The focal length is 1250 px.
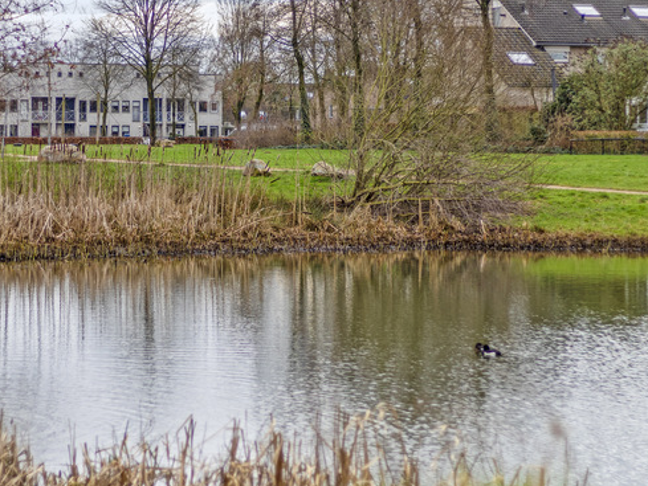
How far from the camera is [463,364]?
1480 centimetres

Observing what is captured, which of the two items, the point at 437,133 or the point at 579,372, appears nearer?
the point at 579,372

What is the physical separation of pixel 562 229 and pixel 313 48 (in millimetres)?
20597

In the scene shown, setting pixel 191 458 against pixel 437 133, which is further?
pixel 437 133

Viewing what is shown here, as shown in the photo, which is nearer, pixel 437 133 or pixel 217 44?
pixel 437 133

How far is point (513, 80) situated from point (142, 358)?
40.1 meters

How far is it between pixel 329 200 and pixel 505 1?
34.2 meters

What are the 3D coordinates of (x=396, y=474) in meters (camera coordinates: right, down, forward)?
(0.51, 1.63, 9.02)

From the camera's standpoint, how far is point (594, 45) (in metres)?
55.2

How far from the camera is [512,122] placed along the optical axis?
37.5 meters

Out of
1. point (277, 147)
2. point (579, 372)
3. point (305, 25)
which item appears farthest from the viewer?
point (305, 25)

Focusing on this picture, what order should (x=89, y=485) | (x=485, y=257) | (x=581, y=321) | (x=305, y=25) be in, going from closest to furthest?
(x=89, y=485) → (x=581, y=321) → (x=485, y=257) → (x=305, y=25)

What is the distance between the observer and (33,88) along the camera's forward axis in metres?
25.7

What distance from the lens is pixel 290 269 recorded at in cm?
2446

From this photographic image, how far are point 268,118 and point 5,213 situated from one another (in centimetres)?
3176

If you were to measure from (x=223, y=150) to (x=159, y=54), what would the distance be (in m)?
38.4

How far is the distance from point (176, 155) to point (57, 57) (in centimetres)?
1117

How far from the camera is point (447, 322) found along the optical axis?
17.9 metres

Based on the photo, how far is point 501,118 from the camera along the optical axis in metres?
32.3

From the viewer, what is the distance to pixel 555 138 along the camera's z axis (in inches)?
1722

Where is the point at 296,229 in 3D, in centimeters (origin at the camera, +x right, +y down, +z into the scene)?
(-63, -30, 2791)

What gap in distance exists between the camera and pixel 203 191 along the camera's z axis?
27.5 metres

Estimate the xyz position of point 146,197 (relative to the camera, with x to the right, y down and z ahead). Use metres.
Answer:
(-3.72, -0.94, 25.99)
